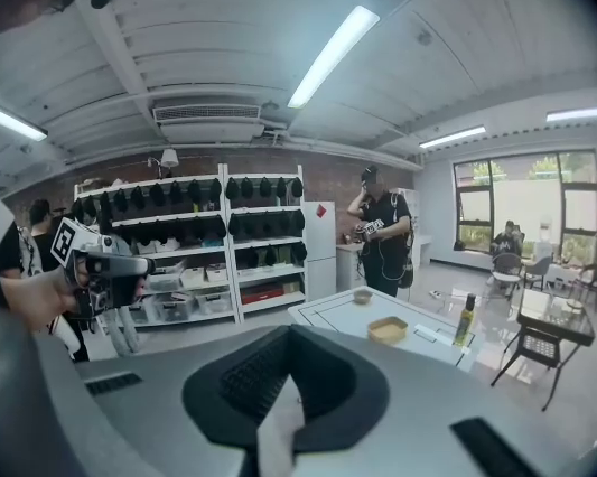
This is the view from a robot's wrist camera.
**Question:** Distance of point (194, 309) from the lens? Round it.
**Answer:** 184 centimetres

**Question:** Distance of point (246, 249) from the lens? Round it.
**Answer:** 218 centimetres

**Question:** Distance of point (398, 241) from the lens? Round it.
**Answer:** 136 centimetres

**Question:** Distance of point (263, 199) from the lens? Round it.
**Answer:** 236 centimetres

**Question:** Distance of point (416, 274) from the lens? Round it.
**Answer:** 315 centimetres

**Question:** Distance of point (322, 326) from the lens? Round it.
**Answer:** 73 centimetres

